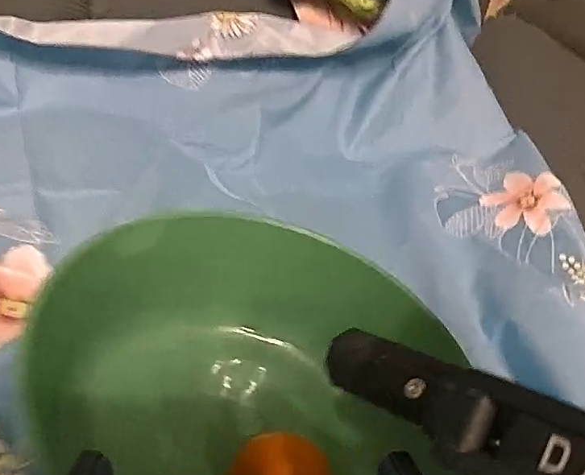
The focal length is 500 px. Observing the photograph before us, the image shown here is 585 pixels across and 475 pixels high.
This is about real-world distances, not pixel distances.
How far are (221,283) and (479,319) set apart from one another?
277 mm

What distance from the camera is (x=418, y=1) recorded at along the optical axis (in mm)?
581

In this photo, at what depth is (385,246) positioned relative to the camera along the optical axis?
1.529ft

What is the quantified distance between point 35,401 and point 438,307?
33.7 centimetres

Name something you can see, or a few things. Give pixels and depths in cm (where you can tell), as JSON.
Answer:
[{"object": "green bowl", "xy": [169, 260], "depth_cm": 24.9}, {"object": "blue flowered cloth", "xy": [169, 131]}]

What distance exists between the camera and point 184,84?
537 mm

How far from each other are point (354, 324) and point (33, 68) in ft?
1.396

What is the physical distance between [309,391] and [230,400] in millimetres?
48

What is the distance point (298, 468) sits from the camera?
7.49 inches

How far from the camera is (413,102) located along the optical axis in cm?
63.7

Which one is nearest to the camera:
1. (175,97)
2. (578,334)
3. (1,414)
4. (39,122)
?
(1,414)

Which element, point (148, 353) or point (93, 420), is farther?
point (148, 353)

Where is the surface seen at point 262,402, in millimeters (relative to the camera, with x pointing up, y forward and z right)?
(-90, 257, -16)

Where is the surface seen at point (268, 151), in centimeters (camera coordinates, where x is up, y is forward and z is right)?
(8.8, 50.0, -2.3)

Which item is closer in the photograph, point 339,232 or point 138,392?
point 138,392

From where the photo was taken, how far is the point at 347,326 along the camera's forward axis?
278mm

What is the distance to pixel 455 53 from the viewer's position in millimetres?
647

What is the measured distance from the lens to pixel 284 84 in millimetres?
554
